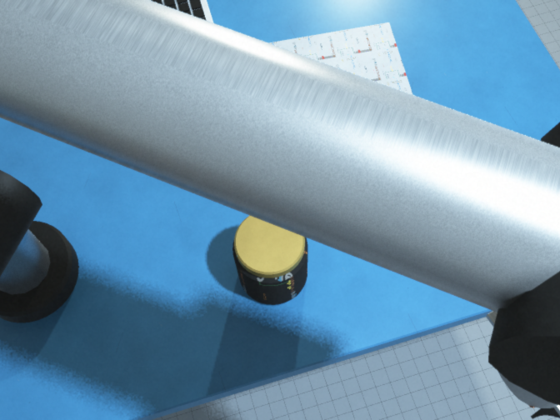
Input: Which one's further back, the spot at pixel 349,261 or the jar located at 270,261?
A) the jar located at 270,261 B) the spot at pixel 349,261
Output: B)
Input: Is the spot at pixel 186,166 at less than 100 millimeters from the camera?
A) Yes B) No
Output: B)
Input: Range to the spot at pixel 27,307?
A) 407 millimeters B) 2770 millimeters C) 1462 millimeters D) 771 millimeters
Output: D)
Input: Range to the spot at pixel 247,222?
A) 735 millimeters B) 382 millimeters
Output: A)
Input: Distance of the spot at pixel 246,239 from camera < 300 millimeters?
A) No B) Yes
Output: A)
